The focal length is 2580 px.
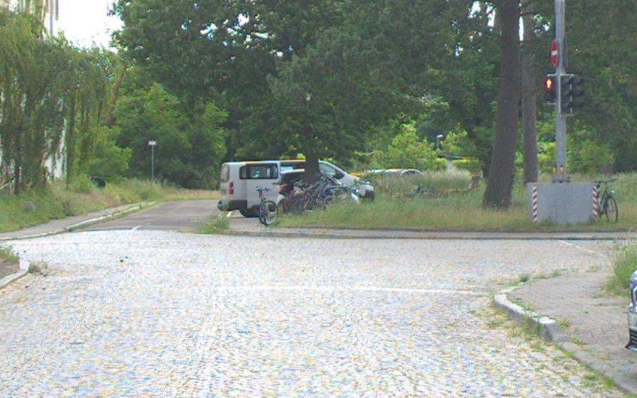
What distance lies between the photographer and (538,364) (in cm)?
2002

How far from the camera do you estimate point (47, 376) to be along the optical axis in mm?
18745

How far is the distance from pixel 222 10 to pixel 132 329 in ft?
179

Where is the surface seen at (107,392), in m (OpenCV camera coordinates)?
(-1.40, 1.27, 17.15)

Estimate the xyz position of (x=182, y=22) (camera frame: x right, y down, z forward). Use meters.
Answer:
(-4.05, -5.22, 77.01)

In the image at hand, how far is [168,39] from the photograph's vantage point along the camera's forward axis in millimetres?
77112

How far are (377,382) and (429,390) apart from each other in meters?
0.72

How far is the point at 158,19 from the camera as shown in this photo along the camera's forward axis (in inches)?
3109

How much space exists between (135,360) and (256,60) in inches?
2265

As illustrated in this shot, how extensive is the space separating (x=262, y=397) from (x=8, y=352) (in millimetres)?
5294

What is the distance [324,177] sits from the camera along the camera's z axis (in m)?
73.1

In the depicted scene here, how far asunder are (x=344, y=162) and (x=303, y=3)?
17.9ft

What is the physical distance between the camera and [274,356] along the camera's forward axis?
19.9 m

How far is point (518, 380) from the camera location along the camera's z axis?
1838cm

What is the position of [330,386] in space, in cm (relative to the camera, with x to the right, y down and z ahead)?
(8, 127, 1758)

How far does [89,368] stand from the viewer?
1923 centimetres

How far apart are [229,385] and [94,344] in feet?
14.7

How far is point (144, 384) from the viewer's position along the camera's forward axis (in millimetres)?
17711
